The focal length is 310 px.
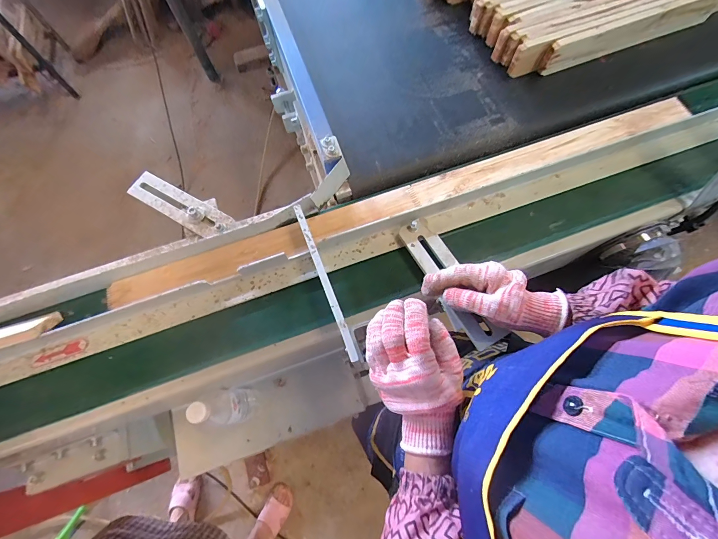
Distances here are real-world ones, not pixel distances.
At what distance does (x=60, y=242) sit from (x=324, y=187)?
1.816 meters

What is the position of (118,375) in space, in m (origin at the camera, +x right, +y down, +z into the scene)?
(-0.355, 0.156, 0.465)

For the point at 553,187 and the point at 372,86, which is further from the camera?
the point at 372,86

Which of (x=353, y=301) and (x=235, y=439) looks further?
(x=235, y=439)

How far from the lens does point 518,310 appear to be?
0.357 m

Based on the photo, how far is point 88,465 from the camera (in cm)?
55.4

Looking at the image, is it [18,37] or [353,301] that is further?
[18,37]

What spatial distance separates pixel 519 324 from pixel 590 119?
1.560 feet

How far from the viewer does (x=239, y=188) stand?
1794 millimetres

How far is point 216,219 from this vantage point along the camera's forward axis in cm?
51.5

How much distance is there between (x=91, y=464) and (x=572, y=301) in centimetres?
80.0

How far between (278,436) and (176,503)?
0.789m

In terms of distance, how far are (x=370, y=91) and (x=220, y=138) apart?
1440mm

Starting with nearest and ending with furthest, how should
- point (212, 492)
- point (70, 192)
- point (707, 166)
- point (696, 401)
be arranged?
point (696, 401), point (707, 166), point (212, 492), point (70, 192)

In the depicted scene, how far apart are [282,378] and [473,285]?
0.487 metres

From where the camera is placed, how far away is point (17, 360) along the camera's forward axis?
46.4cm

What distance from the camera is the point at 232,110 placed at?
182.7cm

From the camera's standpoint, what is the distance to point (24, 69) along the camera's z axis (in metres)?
1.652

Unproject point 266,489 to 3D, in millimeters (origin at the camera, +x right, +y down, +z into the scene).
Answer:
(-333, 797, 1137)

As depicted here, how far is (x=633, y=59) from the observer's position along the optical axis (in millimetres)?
630

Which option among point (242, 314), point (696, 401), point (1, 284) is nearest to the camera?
point (696, 401)

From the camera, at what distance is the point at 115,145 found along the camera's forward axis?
5.768 ft

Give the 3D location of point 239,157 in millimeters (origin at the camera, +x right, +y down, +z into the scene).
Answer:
(-661, -619, 1734)
